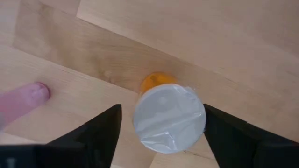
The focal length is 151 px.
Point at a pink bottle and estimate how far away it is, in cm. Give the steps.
Location: (21, 100)
Opposite edges: (12, 90), (27, 113)
Apparent span = sqrt((27 - 12)**2 + (113 - 90)**2) = 27 px
Physical span ~ 2.2 cm
Distance = focal length * physical span / apparent span = 151 * 2.2 / 27 = 12.3 cm
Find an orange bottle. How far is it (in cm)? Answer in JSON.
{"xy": [169, 117], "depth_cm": 9.0}
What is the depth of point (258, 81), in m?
0.16
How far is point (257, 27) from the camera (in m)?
0.14
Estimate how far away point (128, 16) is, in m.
0.14
